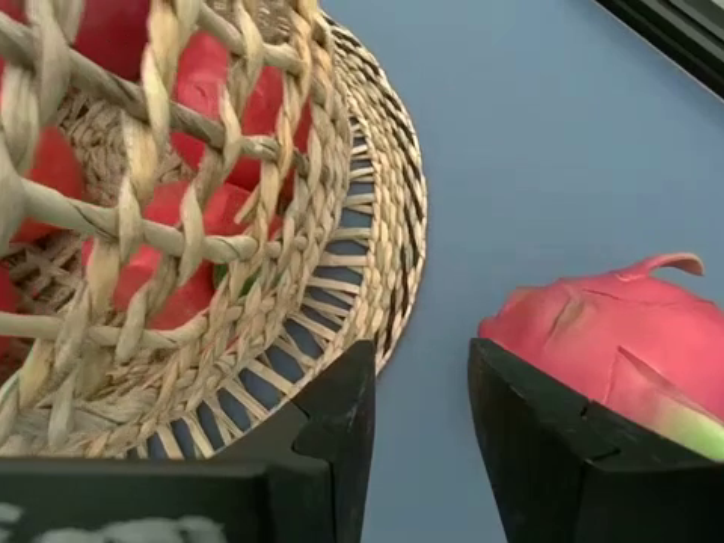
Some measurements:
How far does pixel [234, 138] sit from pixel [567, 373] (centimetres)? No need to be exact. Roughly 16 centimetres in a straight line.
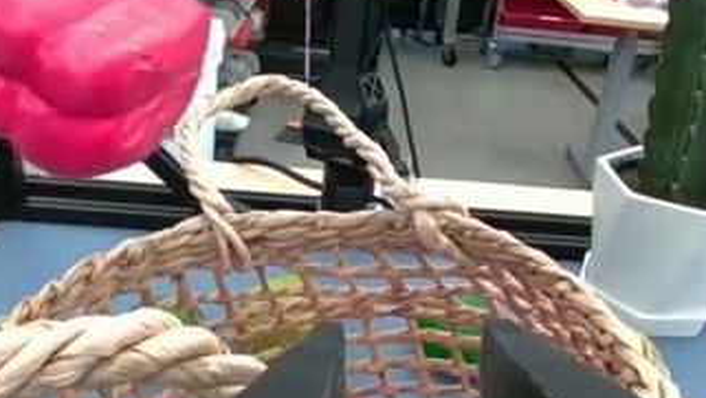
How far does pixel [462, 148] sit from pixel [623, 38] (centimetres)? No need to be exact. Roughly 81 centimetres in a straight line.
